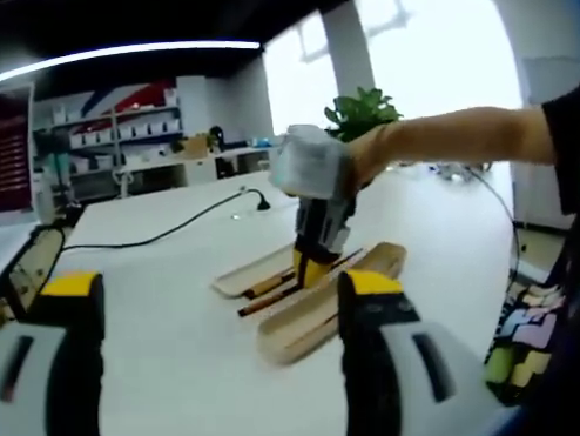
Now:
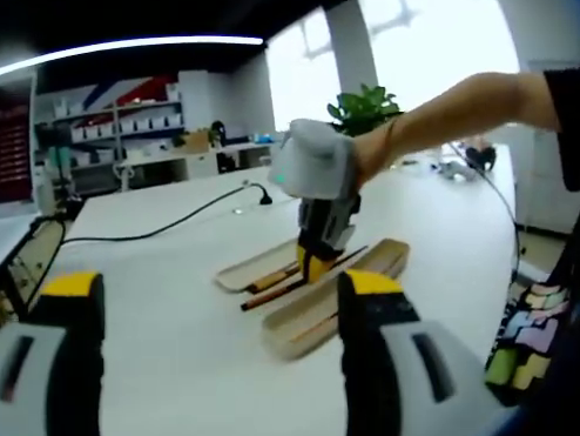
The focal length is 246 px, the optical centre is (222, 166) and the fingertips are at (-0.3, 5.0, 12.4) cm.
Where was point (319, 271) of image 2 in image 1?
[315, 275]
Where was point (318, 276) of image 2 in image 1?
[315, 280]
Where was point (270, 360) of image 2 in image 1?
[267, 364]
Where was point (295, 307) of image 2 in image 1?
[292, 311]
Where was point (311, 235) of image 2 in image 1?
[308, 239]
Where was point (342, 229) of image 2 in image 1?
[337, 232]
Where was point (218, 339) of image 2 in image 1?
[216, 343]
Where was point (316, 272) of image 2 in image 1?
[312, 276]
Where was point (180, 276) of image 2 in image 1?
[178, 282]
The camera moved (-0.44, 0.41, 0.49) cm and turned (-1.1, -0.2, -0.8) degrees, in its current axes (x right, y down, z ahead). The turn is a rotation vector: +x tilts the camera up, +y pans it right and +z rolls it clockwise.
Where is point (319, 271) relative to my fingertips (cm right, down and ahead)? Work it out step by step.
Match in image 1: (315, 275)
Lens distortion: too large to triangulate
Depth ≈ 26.3 cm
Right of the camera ≈ 11.7 cm
Down from the camera ≈ 12.8 cm
From the fingertips = (right, down, depth) − fingertips = (11.7, 12.8, 26.3) − (-0.3, 5.0, 12.4) = (12.0, 7.8, 13.9) cm
Would the fingertips close on that exact spot? no
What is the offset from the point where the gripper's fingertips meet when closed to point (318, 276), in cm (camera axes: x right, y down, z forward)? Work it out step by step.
Match in image 1: (315, 280)
Lens distortion: too large to triangulate
Depth ≈ 27.0 cm
Right of the camera ≈ 12.1 cm
Down from the camera ≈ 13.8 cm
From the fingertips = (right, down, depth) − fingertips = (12.1, 13.8, 27.0) − (-0.3, 5.0, 12.4) = (12.4, 8.8, 14.6) cm
Would the fingertips close on that exact spot? no
